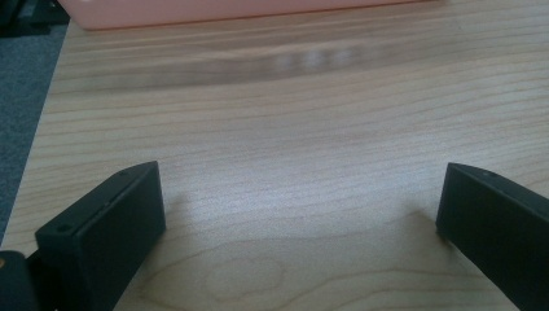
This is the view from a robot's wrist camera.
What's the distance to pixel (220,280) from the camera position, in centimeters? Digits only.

8.9

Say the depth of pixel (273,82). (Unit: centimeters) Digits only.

12.5

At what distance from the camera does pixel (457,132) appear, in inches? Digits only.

4.5

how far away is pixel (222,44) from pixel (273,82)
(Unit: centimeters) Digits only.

3.4

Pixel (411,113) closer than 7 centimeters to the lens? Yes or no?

No

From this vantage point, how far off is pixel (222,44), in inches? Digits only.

5.3

